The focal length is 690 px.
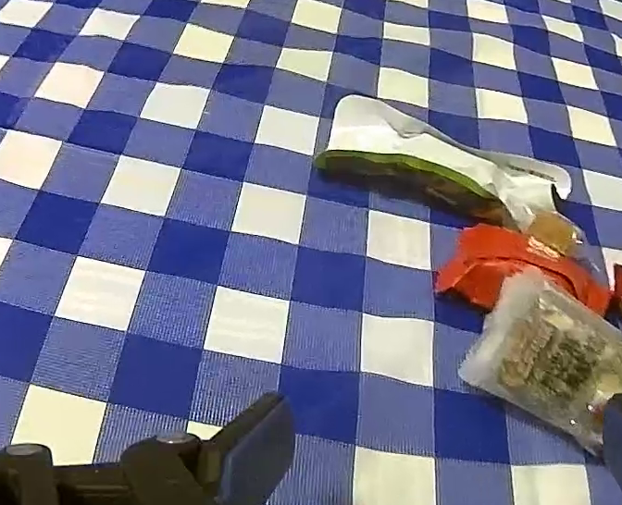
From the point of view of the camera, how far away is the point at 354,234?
0.926 ft

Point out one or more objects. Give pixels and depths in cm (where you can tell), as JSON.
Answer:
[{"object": "checked desk", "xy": [98, 134], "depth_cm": 29.4}, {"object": "clear snack pack", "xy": [584, 369]}]

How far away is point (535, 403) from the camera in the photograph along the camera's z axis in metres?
0.22

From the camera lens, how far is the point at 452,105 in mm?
354

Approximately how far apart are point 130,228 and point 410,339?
0.377ft

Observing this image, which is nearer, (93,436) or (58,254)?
(93,436)

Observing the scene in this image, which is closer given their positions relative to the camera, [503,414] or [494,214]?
[503,414]

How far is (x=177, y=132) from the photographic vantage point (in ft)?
1.00

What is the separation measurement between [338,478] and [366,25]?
276mm

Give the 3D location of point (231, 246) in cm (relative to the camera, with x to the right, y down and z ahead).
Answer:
(-3.1, -0.2, 26.7)

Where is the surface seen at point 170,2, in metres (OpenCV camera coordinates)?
(-0.084, -0.140, 0.373)

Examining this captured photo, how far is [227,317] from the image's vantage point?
246 millimetres

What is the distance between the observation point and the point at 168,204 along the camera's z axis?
27.5cm

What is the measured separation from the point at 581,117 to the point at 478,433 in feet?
0.72

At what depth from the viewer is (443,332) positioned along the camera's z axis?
25.6 cm

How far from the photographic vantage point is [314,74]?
0.35 metres

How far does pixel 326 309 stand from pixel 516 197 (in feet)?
0.32

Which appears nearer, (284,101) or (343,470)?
(343,470)
